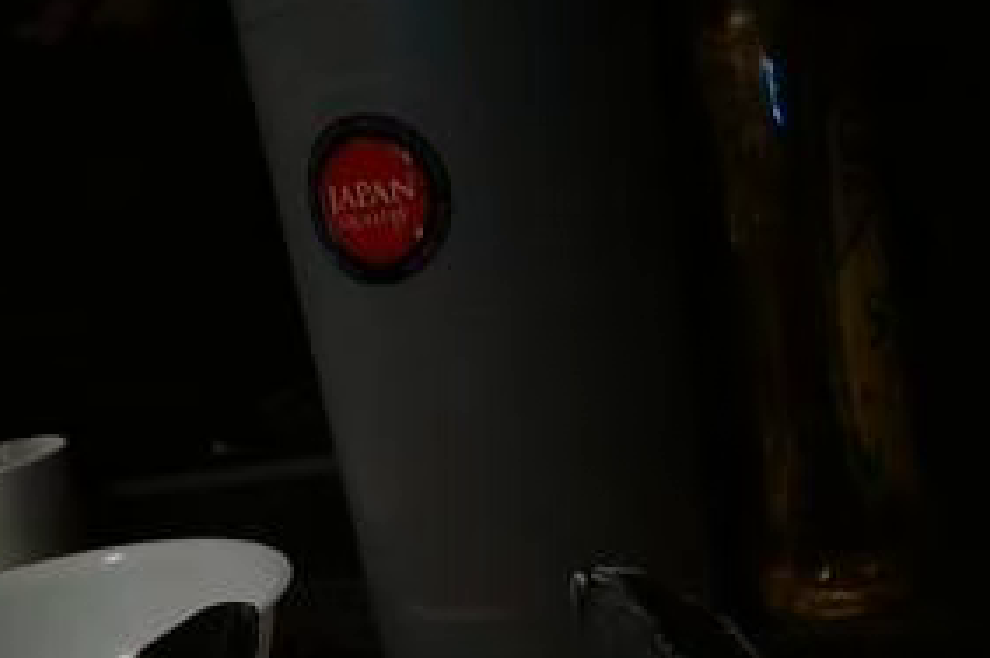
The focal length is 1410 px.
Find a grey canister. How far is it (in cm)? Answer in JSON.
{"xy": [477, 201], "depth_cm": 40.3}
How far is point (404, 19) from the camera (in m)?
0.399
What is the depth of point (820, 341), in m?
0.440
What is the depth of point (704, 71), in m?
0.432
